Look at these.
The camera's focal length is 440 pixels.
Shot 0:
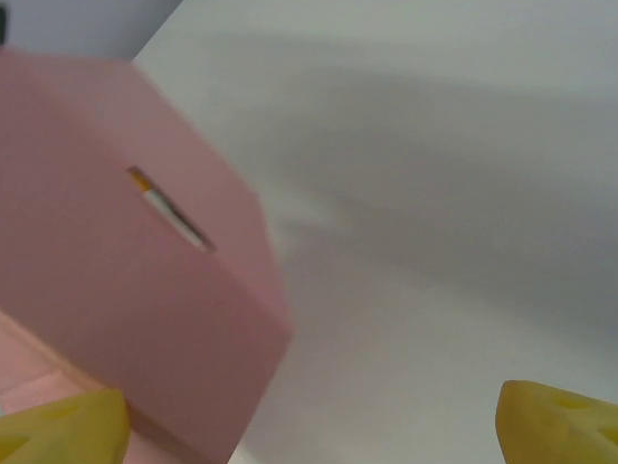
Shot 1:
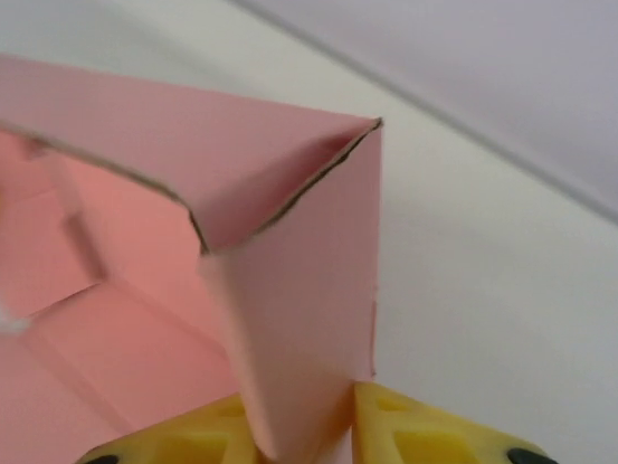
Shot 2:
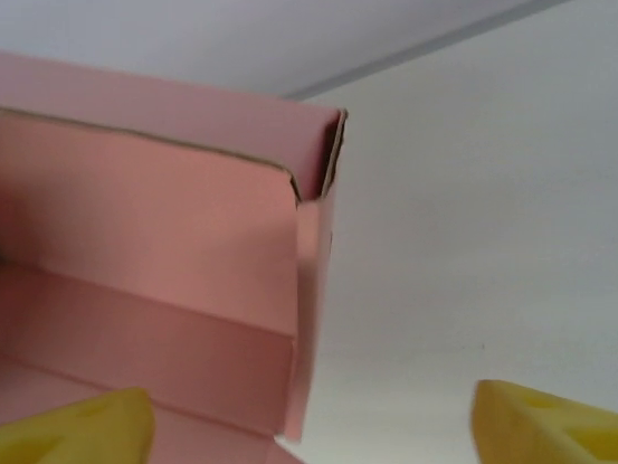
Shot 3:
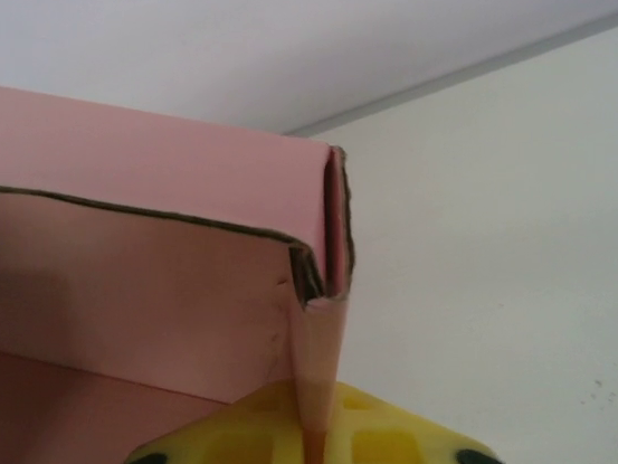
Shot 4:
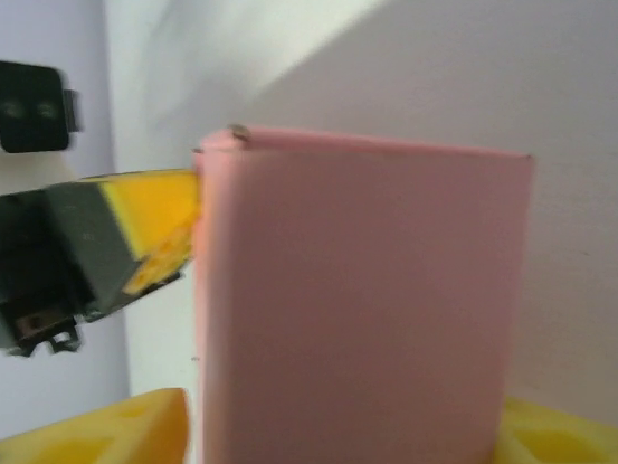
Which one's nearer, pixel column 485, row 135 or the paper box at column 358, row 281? The paper box at column 358, row 281.
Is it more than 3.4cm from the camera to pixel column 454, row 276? Yep.
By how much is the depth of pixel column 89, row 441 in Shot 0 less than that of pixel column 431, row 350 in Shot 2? 19.8cm.
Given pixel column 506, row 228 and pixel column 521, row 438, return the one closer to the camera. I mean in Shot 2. Pixel column 521, row 438.
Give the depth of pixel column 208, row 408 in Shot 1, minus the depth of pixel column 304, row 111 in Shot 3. -32.8cm.
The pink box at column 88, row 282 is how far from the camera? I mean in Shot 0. 10.3cm.
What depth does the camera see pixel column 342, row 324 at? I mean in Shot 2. 31.8cm.
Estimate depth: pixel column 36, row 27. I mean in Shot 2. 42.2cm.
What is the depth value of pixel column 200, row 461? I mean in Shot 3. 6.4cm.
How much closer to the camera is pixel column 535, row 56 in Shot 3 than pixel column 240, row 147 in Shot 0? 7.0cm.
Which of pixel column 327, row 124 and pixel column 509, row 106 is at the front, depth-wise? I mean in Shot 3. Pixel column 509, row 106.
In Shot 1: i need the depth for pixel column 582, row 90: 35.3cm.
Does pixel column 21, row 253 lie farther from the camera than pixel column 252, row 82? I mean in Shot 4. Nope.
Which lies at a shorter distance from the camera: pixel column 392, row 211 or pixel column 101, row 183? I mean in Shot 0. Pixel column 101, row 183.
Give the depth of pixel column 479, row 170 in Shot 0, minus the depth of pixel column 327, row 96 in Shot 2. -12.7cm.
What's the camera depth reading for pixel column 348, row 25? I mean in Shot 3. 34.4cm.
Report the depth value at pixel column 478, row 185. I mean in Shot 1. 39.7cm.
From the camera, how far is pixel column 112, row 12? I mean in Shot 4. 53.5cm.
